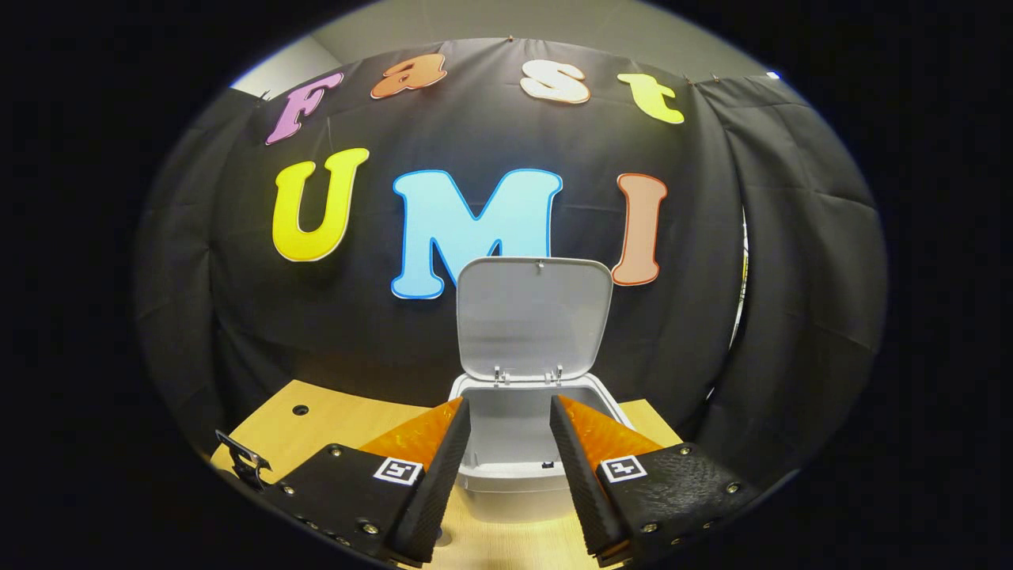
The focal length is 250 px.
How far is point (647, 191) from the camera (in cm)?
48.0
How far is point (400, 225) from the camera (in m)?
0.457
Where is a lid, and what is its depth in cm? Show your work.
Pixel: (533, 299)
Opposite edges: (457, 317), (605, 321)
Apparent size = sqrt((605 - 457)^2 + (321 - 317)^2) = 148 px
Actual size ≈ 18.8 cm
Depth = focal length * actual size / apparent size = 250 * 18.8 / 148 = 31.8 cm
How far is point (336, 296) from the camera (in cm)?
47.8
